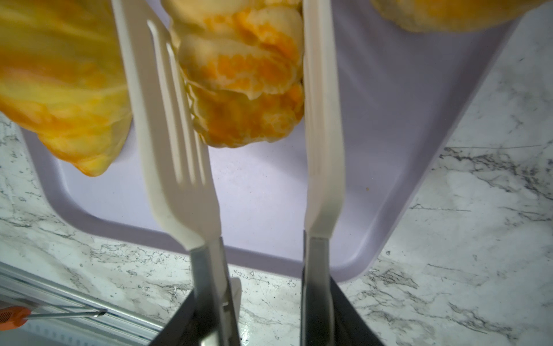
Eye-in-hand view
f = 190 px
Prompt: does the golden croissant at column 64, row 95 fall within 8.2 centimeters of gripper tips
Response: nope

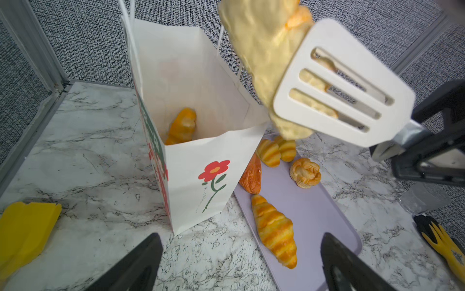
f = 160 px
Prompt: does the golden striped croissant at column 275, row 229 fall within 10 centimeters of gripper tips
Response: nope

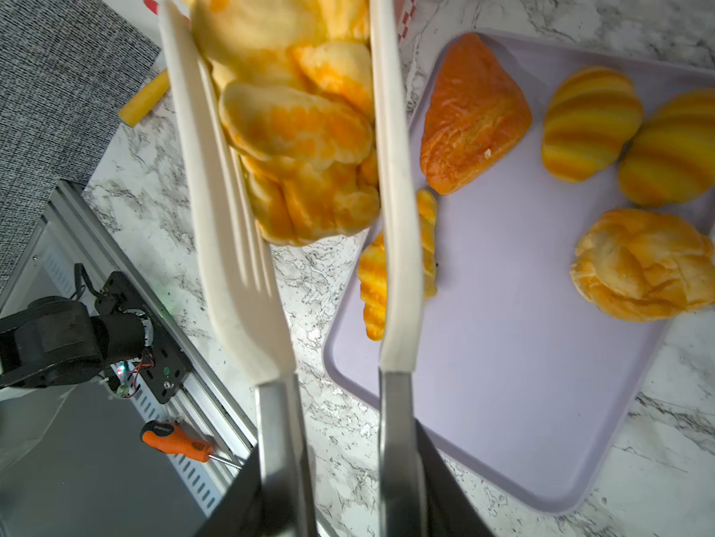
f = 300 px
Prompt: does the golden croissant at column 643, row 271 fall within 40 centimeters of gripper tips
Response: yep

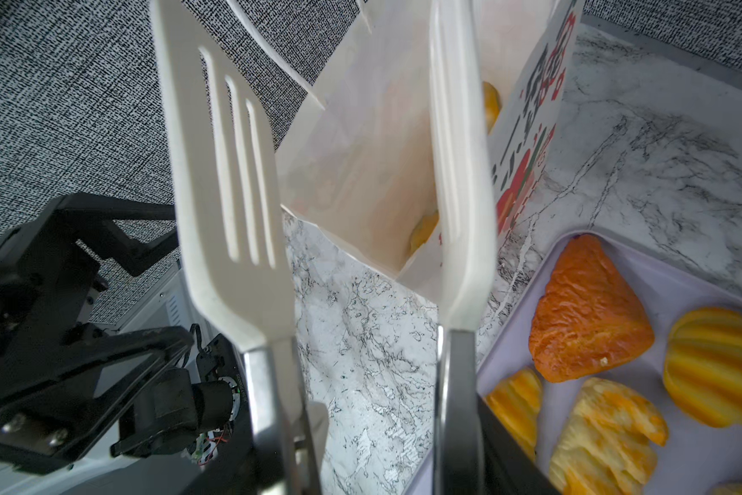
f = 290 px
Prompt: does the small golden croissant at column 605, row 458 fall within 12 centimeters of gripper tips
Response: nope

